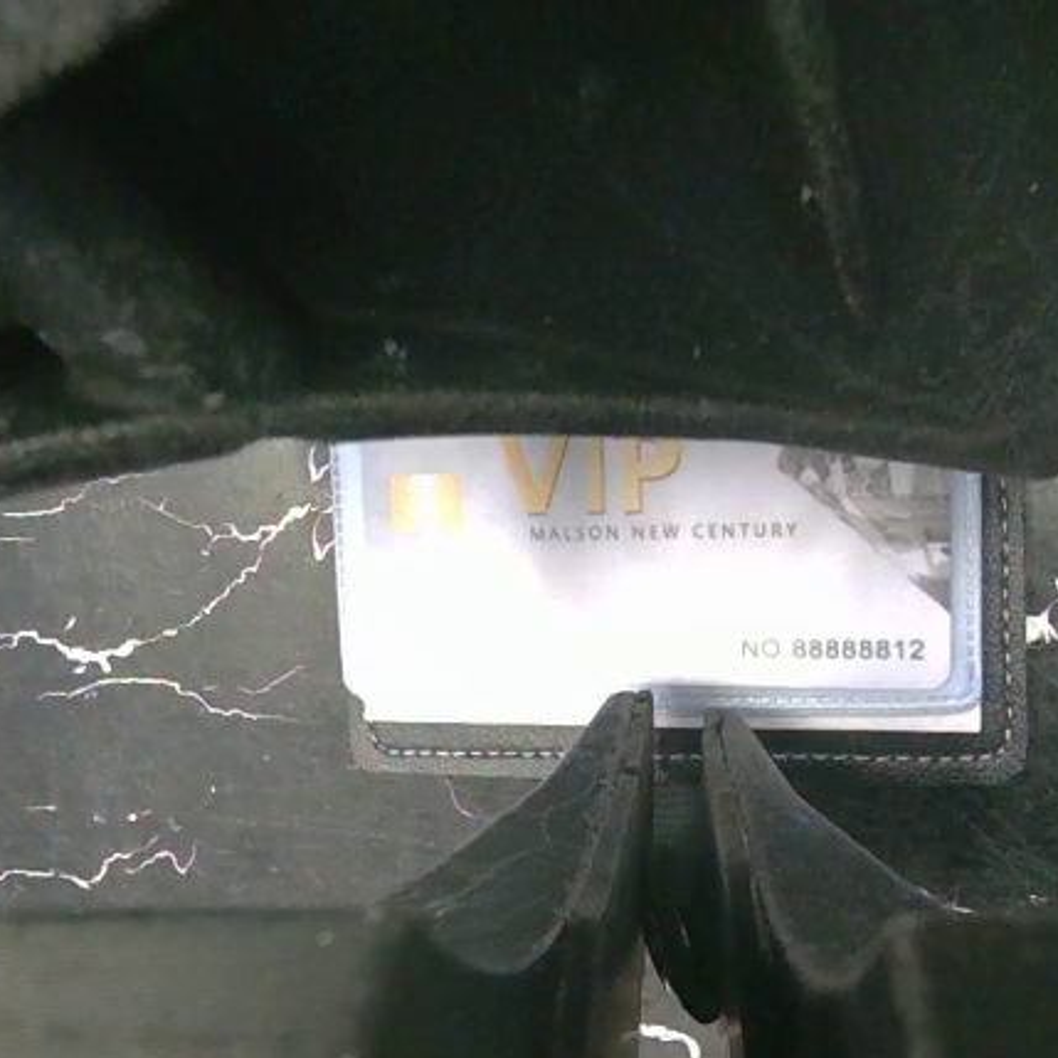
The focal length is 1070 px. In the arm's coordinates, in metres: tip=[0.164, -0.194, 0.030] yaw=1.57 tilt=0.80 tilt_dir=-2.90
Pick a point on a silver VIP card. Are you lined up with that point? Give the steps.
Silver VIP card: pixel (721, 573)
Spot straight below the gripper: (705, 702)
Error right in the picture ≈ 0.006 m
Error up in the picture ≈ 0.022 m
Picture right, in the arm's axes = (cos(yaw), sin(yaw)) = (cos(1.57), sin(1.57)) = (0.001, 1.000)
Picture up, in the arm's axes = (-sin(yaw), cos(yaw)) = (-1.000, 0.001)
Move = error right × picture right + error up × picture up = 0.006 × (0.001, 1.000) + 0.022 × (-1.000, 0.001) = (-0.022, 0.006) m
New position = tip + move = (0.164, -0.194) + (-0.022, 0.006) = (0.142, -0.188) m
Distance to move = √((-0.022)² + 0.006²) = 0.023 m
Lined up (within 0.02 m)? 0.023 ≥ 0.02, so no
